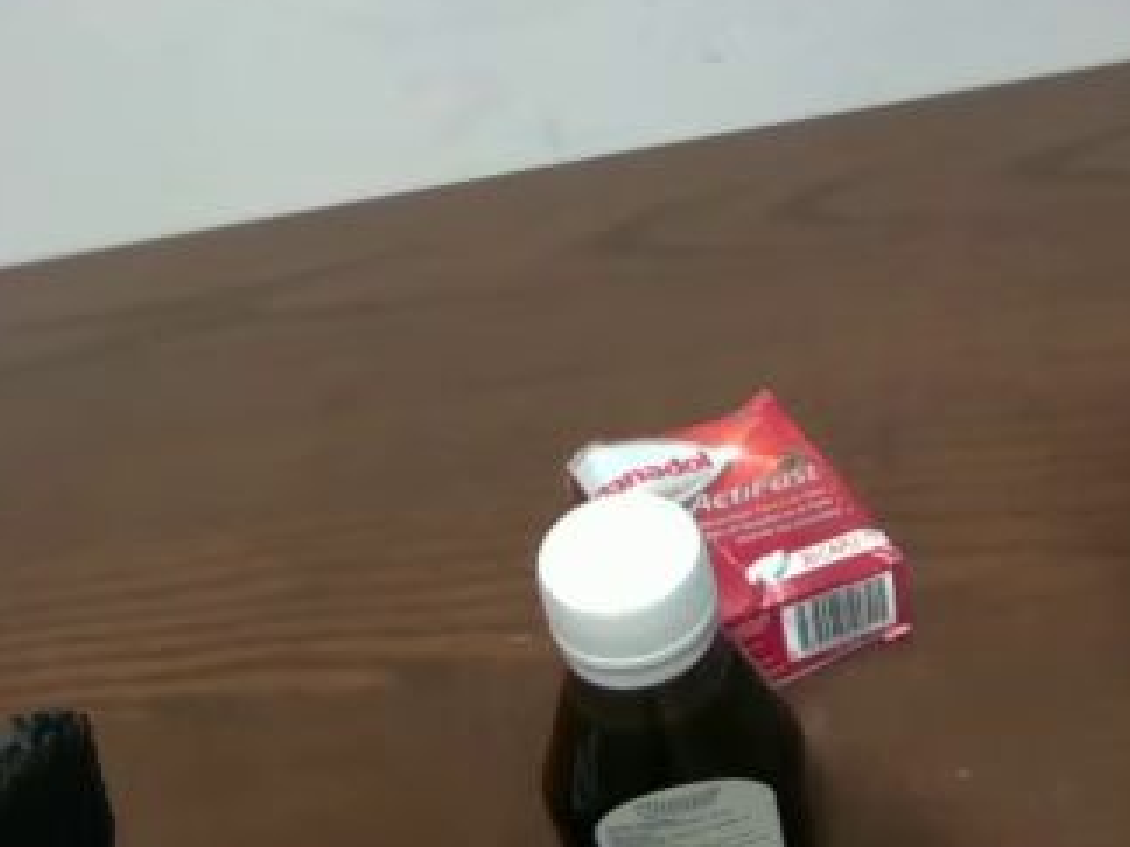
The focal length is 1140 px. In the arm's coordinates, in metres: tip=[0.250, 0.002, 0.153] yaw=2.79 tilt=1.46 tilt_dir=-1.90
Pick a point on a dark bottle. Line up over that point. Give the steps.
Dark bottle: at (673, 754)
Where the gripper would land: below the picture
Gap right in the picture ≈ -0.004 m
Gap up in the picture ≈ 0.073 m
Picture right, in the arm's axes = (cos(yaw), sin(yaw)) = (cos(2.79), sin(2.79)) = (-0.939, 0.344)
Picture up, in the arm's axes = (-sin(yaw), cos(yaw)) = (-0.344, -0.939)
Move = gap right × picture right + gap up × picture up = -0.004 × (-0.939, 0.344) + 0.073 × (-0.344, -0.939) = (-0.021, -0.070) m
New position = tip + move = (0.250, 0.002) + (-0.021, -0.070) = (0.229, -0.068) m
Length of the move = √((-0.021)² + (-0.070)²) = 0.073 m
Lined up already (within 0.02 m)? 0.073 ≥ 0.02, so no
